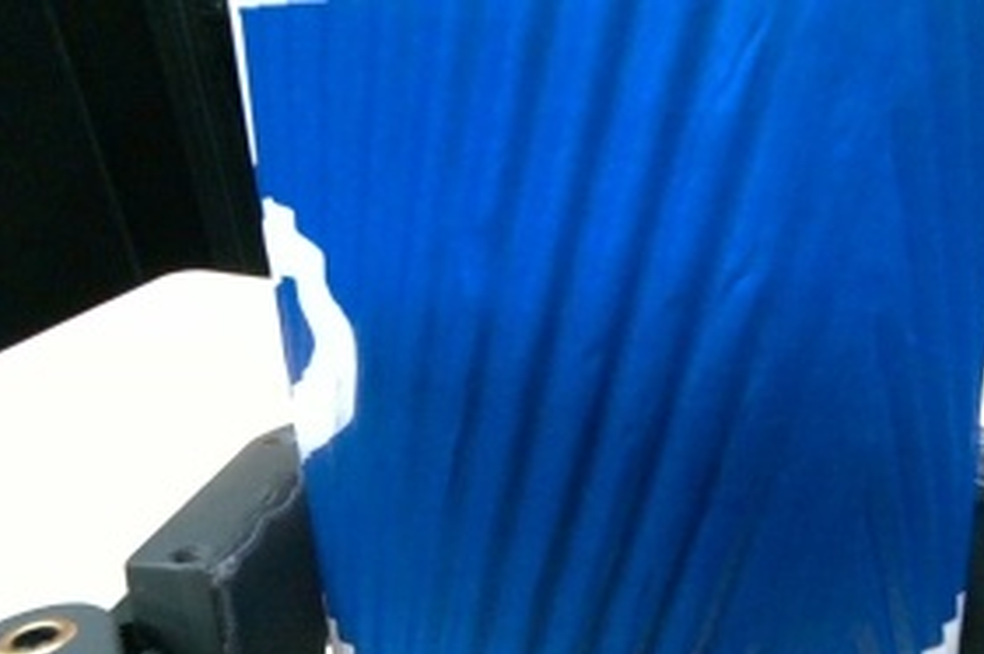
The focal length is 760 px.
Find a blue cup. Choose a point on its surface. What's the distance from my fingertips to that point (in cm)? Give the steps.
Where the fingertips would meet: at (625, 463), depth: about 11.2 cm
Blue cup: at (632, 382), depth: about 5.0 cm
Ahead = object depth - fingertip depth = 5.0 - 11.2 = -6.2 cm
Right of the fingertips: about -0.4 cm
Down from the fingertips: about -0.9 cm
Straight-line distance = sqrt(ahead^2 + right^2 + down^2) = sqrt((-6.2)^2 + (-0.4)^2 + (-0.9)^2) = 6.3 cm
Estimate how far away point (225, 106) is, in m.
1.309
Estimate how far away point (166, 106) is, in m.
1.305
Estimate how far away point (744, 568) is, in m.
0.056
